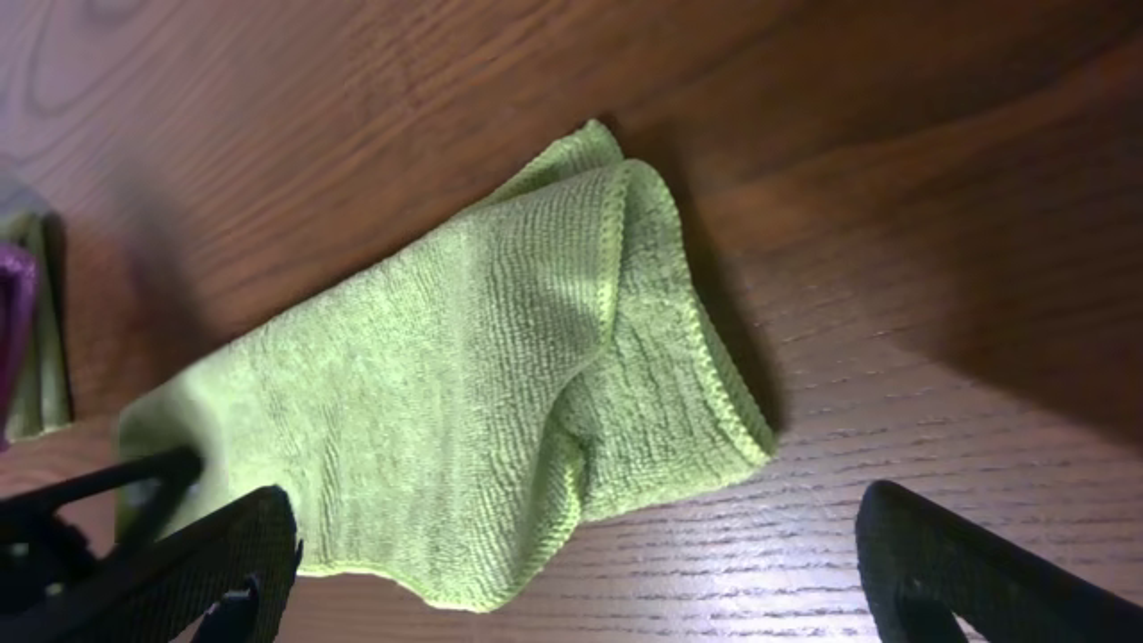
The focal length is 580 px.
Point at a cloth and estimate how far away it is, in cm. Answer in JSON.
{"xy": [493, 399], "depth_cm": 14.7}
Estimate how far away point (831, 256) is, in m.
0.127
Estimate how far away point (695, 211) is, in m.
0.143
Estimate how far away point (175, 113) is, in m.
0.278
